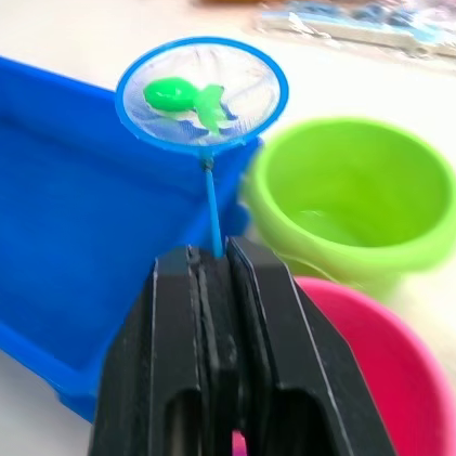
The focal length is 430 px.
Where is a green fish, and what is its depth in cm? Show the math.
Position in the image: (169, 95)
Edges: (151, 82), (224, 113)
Apparent size = √((224 - 151)² + (113 - 82)²) = 79 px
True size ≈ 3.5 cm
Distance from the camera = focal length · true size / apparent size = 430 · 3.5 / 79 = 19.1 cm
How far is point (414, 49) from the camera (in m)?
0.466
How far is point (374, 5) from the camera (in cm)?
51.2
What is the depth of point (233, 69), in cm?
19.3
